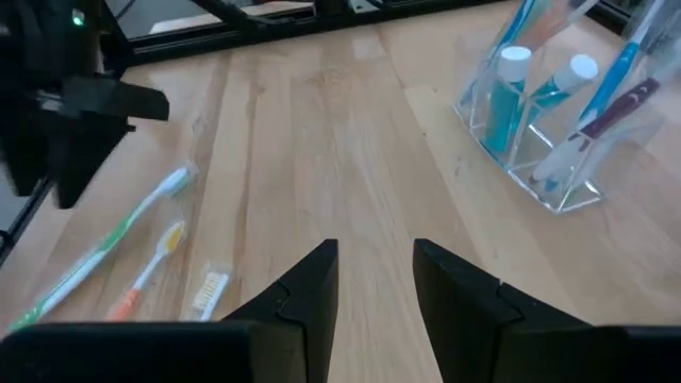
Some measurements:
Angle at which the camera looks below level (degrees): 47
